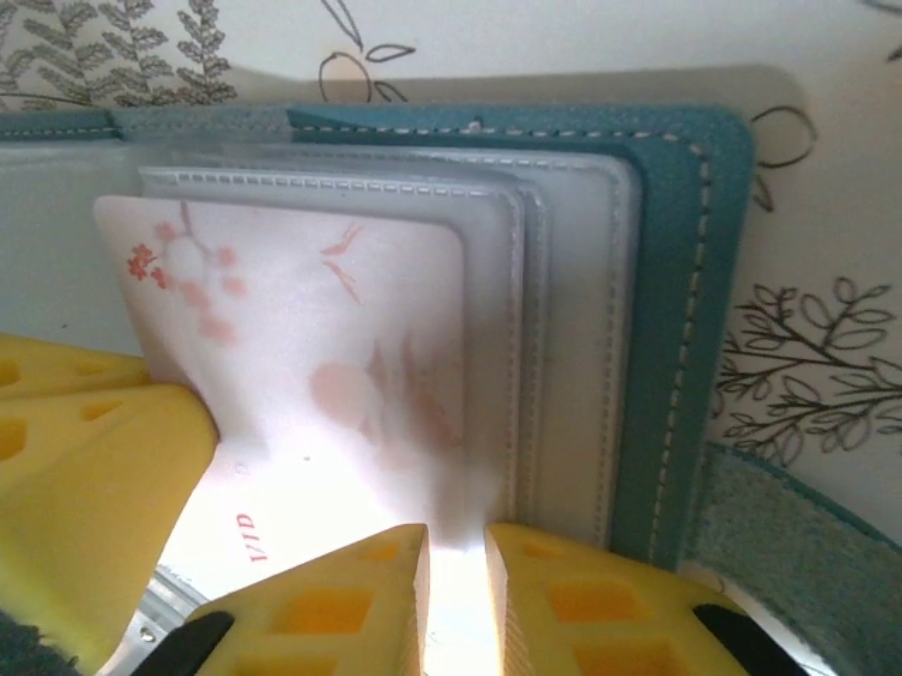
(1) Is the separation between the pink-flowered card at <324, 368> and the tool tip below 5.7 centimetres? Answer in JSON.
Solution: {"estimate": true}
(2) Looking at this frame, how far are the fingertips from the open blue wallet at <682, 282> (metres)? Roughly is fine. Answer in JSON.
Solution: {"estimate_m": 0.06}
